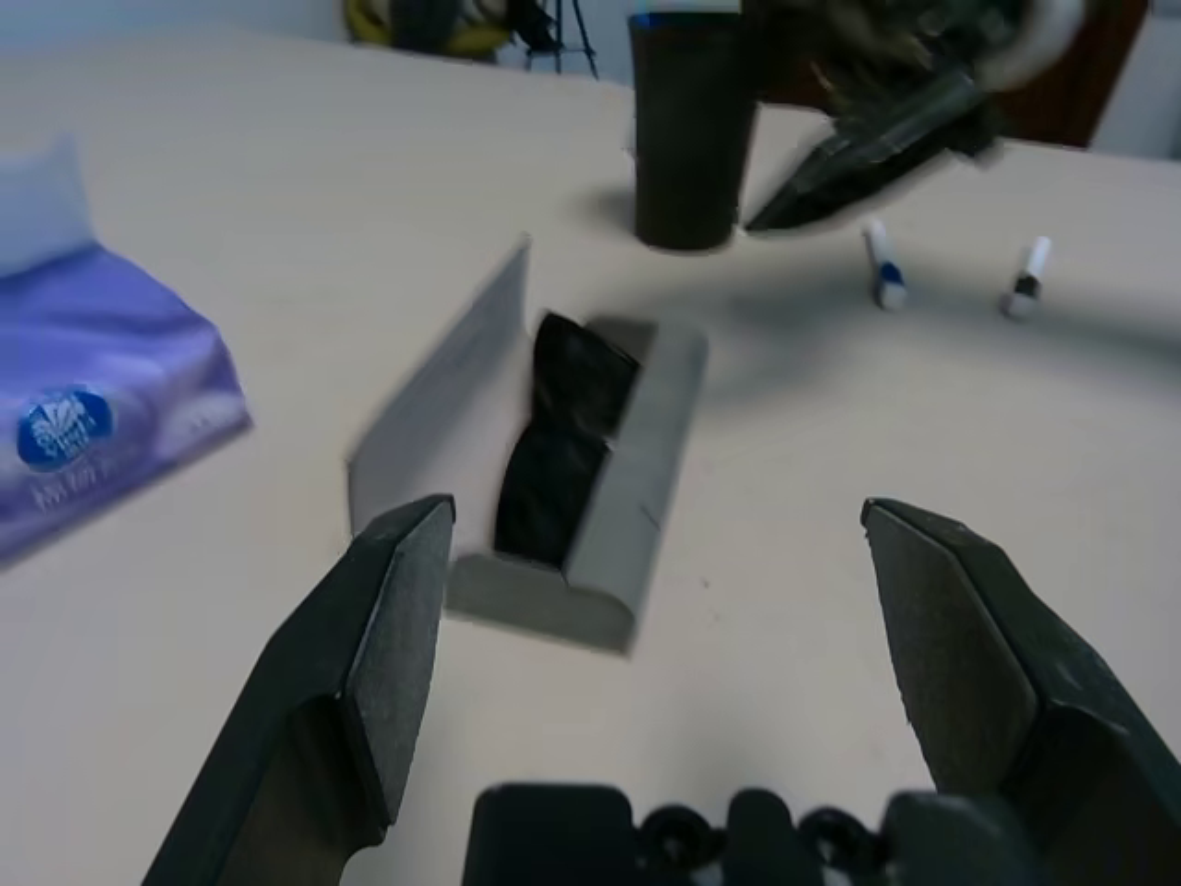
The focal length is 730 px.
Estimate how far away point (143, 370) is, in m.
0.233
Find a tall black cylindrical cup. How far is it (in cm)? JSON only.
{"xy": [691, 56], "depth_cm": 34.2}
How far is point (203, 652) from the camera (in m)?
0.200
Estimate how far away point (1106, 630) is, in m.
0.208
